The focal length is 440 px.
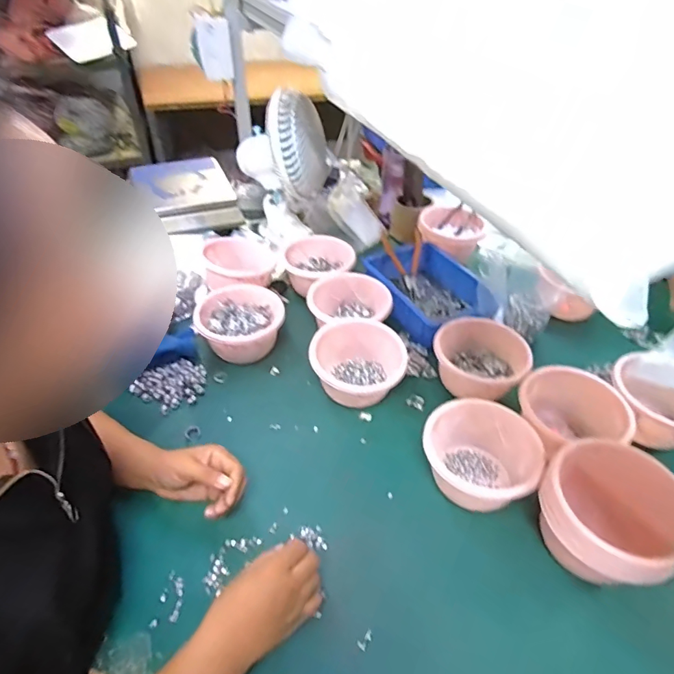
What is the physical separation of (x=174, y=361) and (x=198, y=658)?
465 millimetres

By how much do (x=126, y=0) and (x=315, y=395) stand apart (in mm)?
2260

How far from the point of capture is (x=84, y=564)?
434 mm

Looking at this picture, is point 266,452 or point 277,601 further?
point 266,452

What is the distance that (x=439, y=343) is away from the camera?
2.405ft

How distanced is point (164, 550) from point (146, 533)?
33 mm

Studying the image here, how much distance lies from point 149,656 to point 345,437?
13.81 inches

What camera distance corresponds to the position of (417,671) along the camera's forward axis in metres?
0.466

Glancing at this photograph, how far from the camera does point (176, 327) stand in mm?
865

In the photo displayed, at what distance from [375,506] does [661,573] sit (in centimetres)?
31.6

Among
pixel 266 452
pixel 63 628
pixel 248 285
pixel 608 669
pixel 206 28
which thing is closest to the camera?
pixel 63 628

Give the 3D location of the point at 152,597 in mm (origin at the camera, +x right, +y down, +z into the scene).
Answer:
(-212, 300, 510)

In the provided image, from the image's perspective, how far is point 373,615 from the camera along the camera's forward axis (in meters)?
0.504

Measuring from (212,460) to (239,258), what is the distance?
474mm

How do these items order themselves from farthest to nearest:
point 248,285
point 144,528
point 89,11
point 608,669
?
1. point 89,11
2. point 248,285
3. point 144,528
4. point 608,669

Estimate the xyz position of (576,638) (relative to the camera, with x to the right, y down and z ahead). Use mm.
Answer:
(263, 331, 487)

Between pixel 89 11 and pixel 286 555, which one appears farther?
pixel 89 11

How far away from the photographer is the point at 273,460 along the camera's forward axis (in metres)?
0.646

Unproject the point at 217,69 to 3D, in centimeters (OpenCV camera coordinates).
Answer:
(-28.4, -63.8, 106.0)

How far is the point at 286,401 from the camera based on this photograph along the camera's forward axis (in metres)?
0.732

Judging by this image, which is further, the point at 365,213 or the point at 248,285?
the point at 365,213

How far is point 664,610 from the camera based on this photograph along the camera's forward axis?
1.673 feet

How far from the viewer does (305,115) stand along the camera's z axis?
88.8cm
